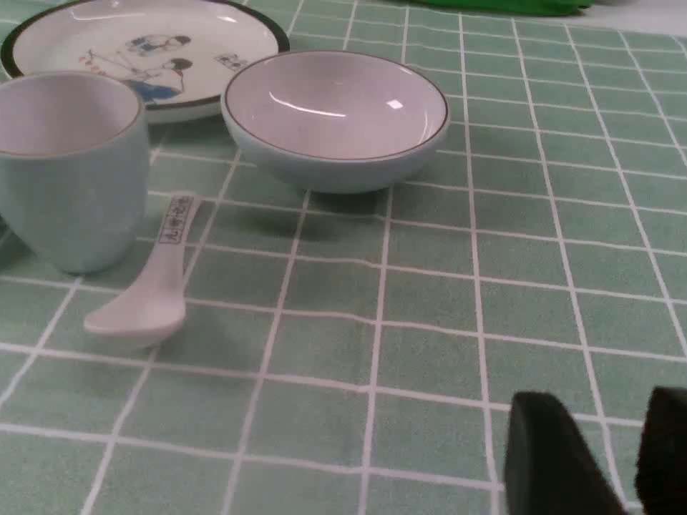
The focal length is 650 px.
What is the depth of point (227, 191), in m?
0.371
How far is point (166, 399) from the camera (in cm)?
26.4
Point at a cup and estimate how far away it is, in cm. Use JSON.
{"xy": [54, 127], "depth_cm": 30.5}
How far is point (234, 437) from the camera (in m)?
0.254
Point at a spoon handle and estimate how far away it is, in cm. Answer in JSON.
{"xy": [162, 272], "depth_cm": 30.6}
